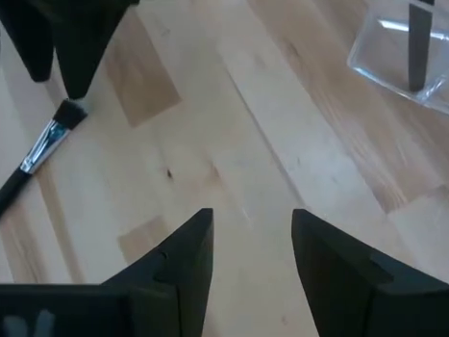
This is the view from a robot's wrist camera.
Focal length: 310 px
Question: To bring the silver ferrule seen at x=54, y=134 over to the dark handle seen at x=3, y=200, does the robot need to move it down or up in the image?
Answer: Down.

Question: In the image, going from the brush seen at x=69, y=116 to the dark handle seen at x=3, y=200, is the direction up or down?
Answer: Down.

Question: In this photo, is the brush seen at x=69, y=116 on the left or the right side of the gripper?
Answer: Left.

